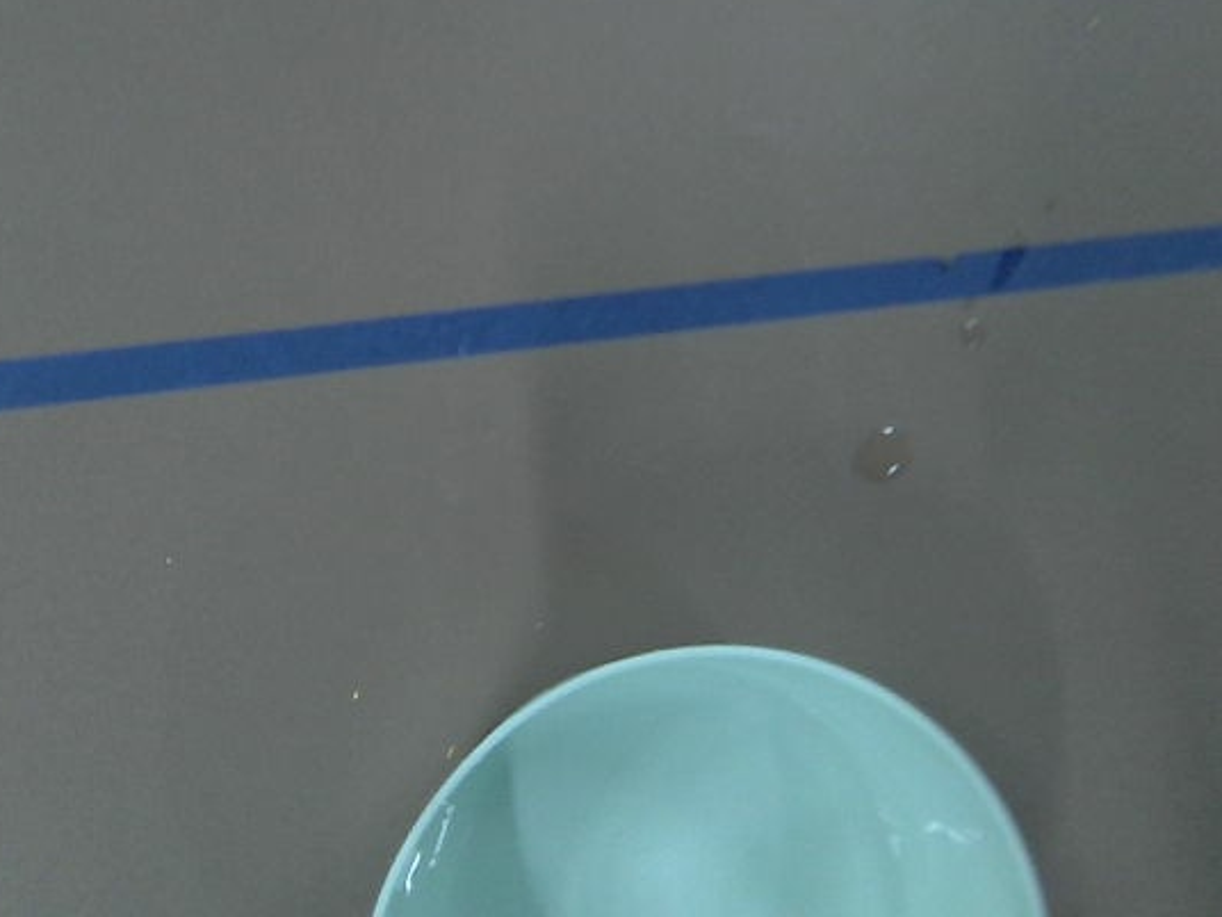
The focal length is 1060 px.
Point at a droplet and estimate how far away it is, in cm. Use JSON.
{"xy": [885, 455], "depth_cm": 25.5}
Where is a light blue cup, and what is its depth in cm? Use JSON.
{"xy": [698, 781], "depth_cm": 23.7}
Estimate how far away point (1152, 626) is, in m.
0.26
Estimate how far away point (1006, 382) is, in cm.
25.9
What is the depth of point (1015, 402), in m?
0.26
